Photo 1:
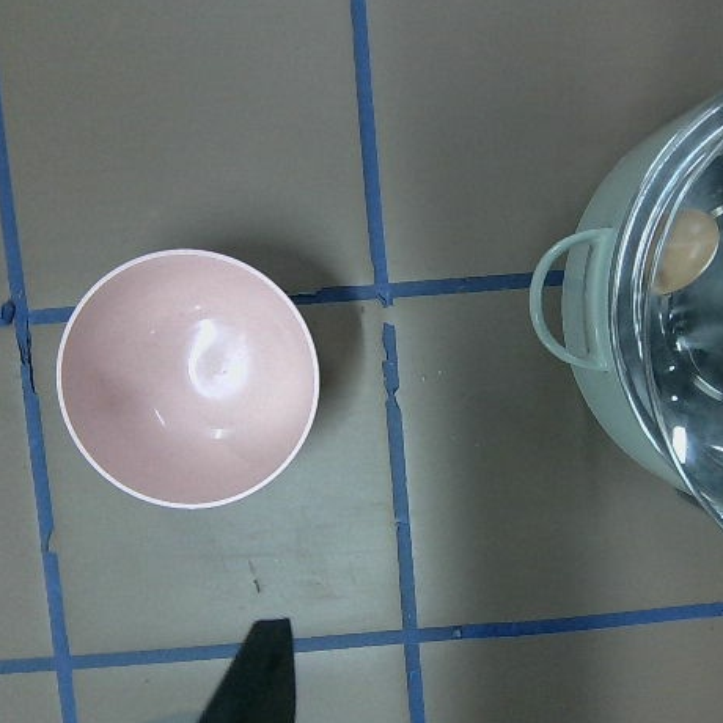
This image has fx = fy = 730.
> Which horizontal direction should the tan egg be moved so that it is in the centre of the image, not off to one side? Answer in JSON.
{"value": "left"}
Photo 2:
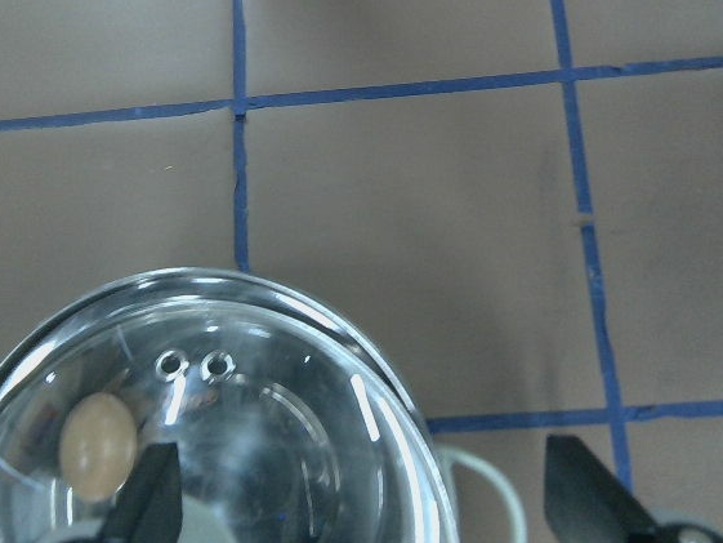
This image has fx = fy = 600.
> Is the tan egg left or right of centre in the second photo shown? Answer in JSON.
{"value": "left"}
